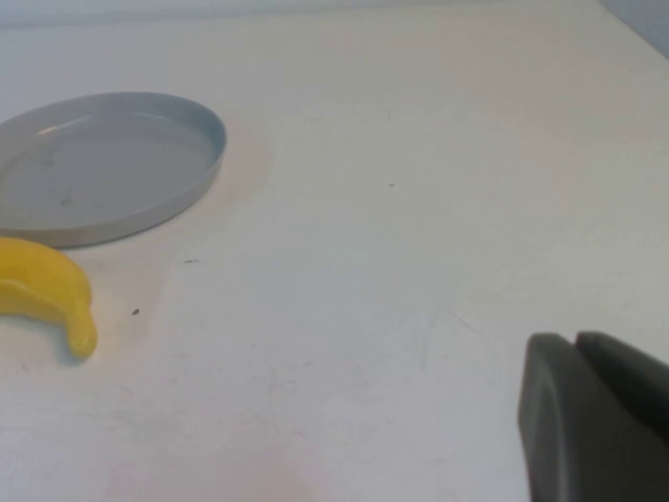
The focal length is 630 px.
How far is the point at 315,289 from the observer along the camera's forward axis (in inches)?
14.24

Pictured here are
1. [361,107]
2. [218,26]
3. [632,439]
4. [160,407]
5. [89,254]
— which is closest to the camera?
[632,439]

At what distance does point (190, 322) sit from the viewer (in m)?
0.34

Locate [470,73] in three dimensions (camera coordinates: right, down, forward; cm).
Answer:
(13.1, -18.1, 60.3)

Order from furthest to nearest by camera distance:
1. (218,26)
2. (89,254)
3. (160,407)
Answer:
(218,26), (89,254), (160,407)

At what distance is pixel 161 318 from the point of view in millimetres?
346

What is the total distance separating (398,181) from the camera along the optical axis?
0.45 meters

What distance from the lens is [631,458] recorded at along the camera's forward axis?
75mm

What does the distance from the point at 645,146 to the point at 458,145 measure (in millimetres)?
138

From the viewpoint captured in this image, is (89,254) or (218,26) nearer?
(89,254)

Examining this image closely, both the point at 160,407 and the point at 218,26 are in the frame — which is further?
the point at 218,26

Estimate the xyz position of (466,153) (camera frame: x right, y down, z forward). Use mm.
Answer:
(102, -85, 482)

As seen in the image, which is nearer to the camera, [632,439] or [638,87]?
[632,439]

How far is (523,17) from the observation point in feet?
2.39

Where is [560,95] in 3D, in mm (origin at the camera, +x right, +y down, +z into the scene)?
(199, -148, 559)

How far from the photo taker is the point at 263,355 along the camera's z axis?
1.056 ft

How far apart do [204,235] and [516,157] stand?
237 millimetres

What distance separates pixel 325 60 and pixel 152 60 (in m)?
0.18

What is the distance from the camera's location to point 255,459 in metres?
0.27

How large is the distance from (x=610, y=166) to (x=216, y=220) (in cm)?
28.2

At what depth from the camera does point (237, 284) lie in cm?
36.6

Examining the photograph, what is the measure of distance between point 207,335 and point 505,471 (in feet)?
0.53

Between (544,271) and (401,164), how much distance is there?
0.15m
